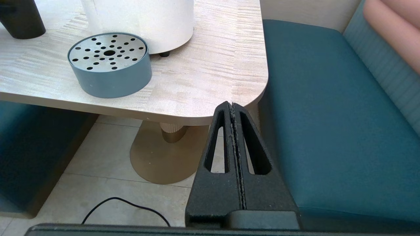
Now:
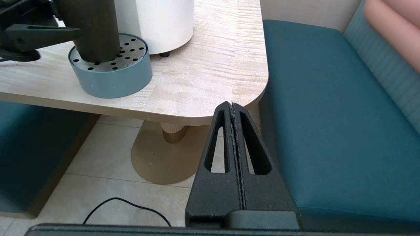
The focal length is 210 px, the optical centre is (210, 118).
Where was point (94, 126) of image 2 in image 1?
[93, 125]
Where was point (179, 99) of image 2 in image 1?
[179, 99]
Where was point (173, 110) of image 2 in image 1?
[173, 110]
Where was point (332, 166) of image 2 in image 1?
[331, 166]
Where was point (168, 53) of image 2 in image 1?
[168, 52]
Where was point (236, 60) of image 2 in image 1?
[235, 60]
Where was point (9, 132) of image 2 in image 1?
[7, 132]
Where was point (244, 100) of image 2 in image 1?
[244, 100]
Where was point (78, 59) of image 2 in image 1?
[77, 59]
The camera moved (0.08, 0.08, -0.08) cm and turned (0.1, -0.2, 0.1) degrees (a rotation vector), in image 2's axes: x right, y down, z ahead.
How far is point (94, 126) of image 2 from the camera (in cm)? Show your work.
Match in image 1: (93, 125)
Lens distortion: small
With the camera's turn undone = (93, 125) rotated by (-0.1, 0.2, -0.1) degrees = (94, 126)
Parallax in x = 94 - 94 = 0 px, too small to triangulate
Depth ≈ 120.6 cm
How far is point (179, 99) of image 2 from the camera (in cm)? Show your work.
Match in image 1: (179, 99)
Lens distortion: small
With the camera's turn undone = (179, 99) rotated by (-0.1, 0.2, -0.1) degrees = (180, 99)
Parallax in x = 180 - 179 = 1 px, too small to triangulate
Depth ≈ 34.5 cm
